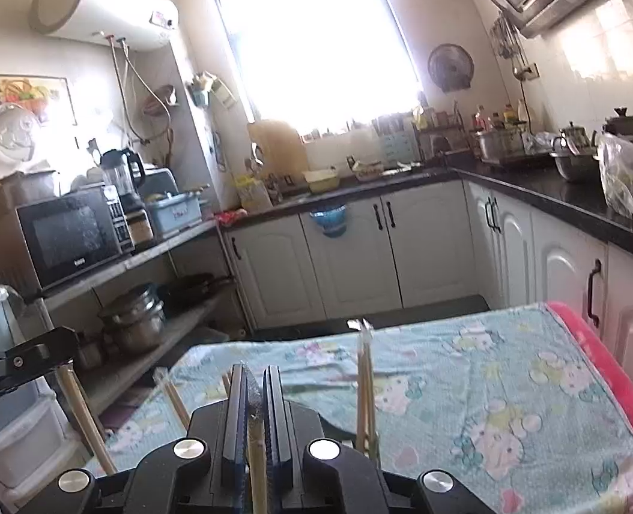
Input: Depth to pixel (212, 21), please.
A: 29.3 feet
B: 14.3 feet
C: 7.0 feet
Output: C: 7.0 feet
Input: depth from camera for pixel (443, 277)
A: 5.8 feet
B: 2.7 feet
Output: A: 5.8 feet
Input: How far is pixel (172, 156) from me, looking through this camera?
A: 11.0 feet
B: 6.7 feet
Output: B: 6.7 feet
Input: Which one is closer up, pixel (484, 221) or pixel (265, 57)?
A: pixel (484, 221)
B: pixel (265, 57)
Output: A: pixel (484, 221)
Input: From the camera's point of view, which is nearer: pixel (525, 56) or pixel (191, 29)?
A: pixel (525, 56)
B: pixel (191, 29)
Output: A: pixel (525, 56)
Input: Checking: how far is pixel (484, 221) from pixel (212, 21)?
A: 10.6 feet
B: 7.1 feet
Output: B: 7.1 feet
